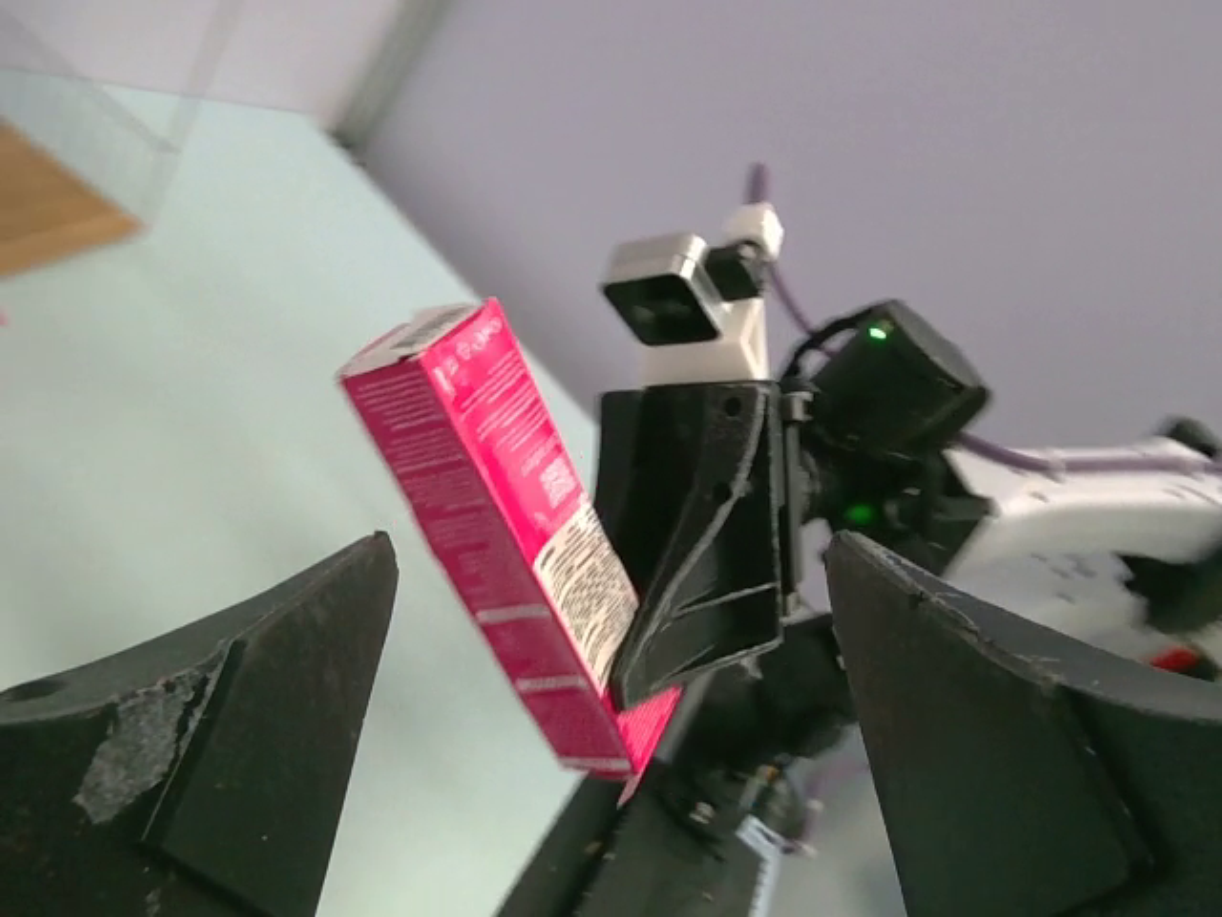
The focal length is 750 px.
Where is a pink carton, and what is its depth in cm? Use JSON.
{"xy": [443, 392], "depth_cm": 19.3}
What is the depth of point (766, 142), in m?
0.757
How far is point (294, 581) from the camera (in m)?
0.119
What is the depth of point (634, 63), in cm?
78.0
